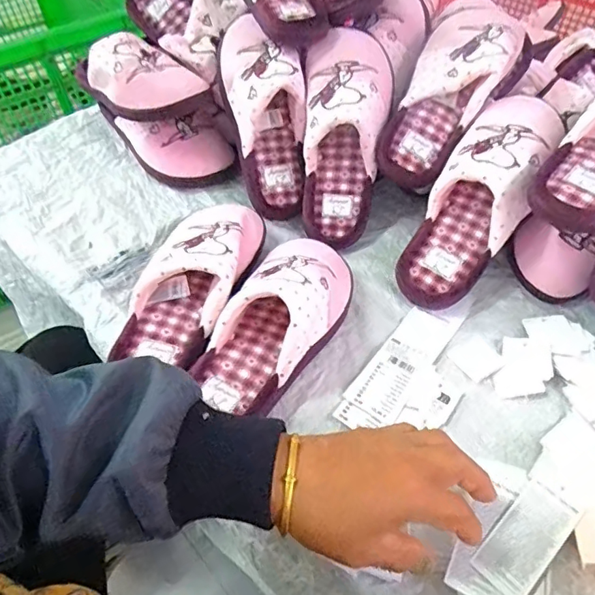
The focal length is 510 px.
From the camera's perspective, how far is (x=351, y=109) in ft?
1.720

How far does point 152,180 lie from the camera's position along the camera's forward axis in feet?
2.129

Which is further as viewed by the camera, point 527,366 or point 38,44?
point 38,44

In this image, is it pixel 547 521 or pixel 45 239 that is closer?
pixel 547 521

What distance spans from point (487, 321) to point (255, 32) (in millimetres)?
407

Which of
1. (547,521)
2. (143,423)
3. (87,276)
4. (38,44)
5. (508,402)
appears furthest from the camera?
(38,44)

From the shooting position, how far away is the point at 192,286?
0.501 metres

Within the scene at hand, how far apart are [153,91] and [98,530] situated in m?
0.473

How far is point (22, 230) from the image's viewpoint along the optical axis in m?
0.577

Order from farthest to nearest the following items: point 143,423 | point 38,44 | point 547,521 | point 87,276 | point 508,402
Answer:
point 38,44, point 87,276, point 508,402, point 547,521, point 143,423

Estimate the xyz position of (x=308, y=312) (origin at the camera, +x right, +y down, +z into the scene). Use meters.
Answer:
(0.009, 0.012, 0.431)

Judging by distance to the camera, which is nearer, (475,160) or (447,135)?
(475,160)

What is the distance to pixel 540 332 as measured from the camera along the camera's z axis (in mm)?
500

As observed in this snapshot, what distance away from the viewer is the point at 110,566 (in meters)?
0.801

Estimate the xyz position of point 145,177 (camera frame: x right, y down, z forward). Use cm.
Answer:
(-19.5, -15.4, 65.2)

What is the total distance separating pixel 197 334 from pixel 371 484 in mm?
229

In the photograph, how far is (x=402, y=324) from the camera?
51.3 centimetres

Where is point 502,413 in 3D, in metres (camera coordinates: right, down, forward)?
(0.183, 0.104, 0.454)

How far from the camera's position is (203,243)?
1.620ft

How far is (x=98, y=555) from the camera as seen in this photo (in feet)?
1.748

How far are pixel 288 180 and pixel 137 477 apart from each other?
40.4cm

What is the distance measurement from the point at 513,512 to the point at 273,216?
387 mm

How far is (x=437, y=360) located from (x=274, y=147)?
1.011 ft
